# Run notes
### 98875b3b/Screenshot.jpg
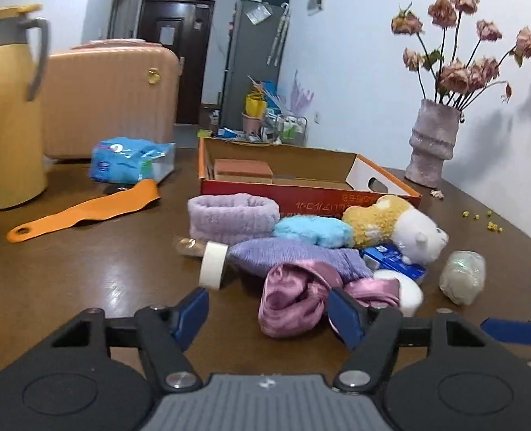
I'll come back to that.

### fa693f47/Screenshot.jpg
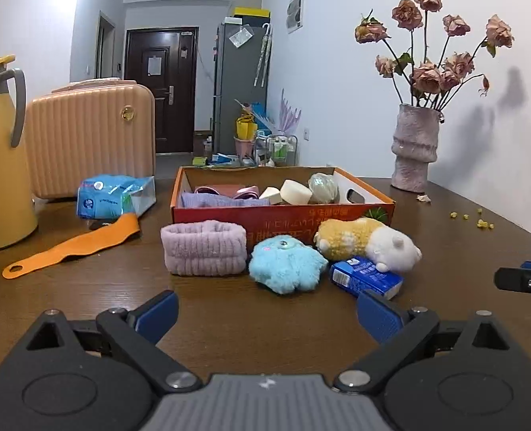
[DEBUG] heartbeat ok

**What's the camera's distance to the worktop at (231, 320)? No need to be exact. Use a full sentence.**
The range from the camera to the worktop at (231, 320) is 28 centimetres.

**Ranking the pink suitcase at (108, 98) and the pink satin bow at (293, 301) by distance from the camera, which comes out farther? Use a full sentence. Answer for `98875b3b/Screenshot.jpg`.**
Between the pink suitcase at (108, 98) and the pink satin bow at (293, 301), the greater distance from the camera belongs to the pink suitcase.

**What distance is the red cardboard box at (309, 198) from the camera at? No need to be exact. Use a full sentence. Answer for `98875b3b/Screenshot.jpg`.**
The camera is separated from the red cardboard box at (309, 198) by 37 centimetres.

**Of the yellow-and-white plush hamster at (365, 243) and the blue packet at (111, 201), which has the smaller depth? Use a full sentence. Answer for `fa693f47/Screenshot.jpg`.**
Out of the yellow-and-white plush hamster at (365, 243) and the blue packet at (111, 201), closest to the camera is the yellow-and-white plush hamster.

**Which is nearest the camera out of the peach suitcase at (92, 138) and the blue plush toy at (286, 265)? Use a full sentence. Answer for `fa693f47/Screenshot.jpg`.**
Of the peach suitcase at (92, 138) and the blue plush toy at (286, 265), the lower depth value goes to the blue plush toy.

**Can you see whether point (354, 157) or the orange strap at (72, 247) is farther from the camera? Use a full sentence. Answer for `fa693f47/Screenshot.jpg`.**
Checking point (354, 157) against the orange strap at (72, 247), the farther from the camera turns out to be point (354, 157).

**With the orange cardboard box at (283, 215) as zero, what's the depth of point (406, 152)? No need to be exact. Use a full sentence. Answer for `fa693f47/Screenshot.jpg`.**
The extra depth of point (406, 152) over the orange cardboard box at (283, 215) is 34 centimetres.

